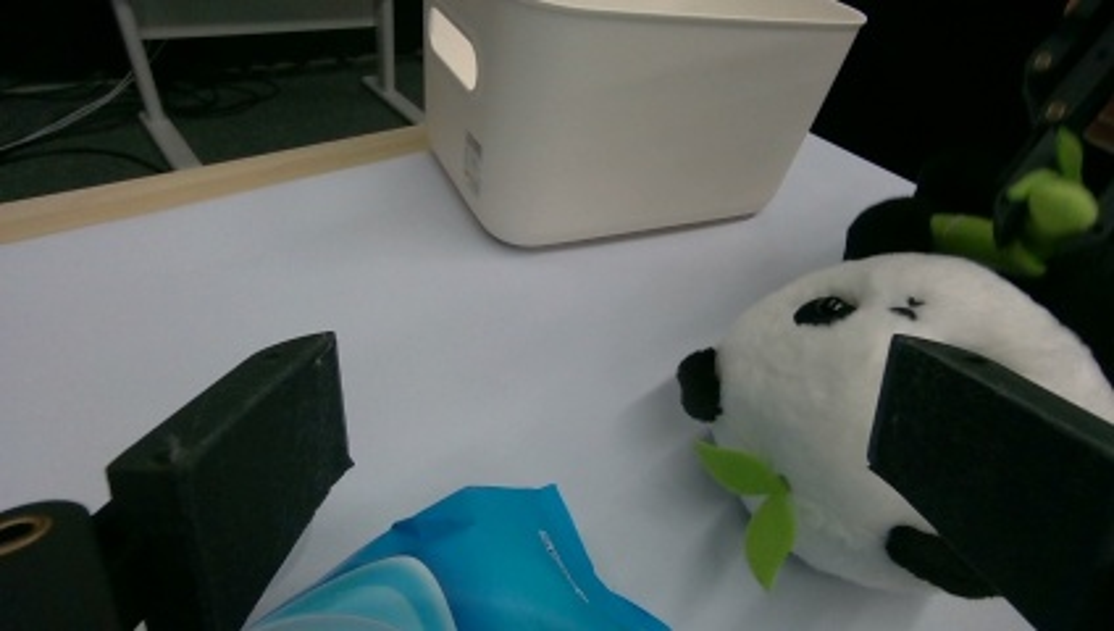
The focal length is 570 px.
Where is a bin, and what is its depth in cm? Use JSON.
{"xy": [631, 119], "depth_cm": 32.3}
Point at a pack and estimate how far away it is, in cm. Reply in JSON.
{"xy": [500, 563], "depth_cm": 14.2}
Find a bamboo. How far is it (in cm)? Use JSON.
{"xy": [1036, 209], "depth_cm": 22.0}
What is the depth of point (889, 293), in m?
0.198
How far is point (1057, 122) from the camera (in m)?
0.214
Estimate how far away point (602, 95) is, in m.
0.303
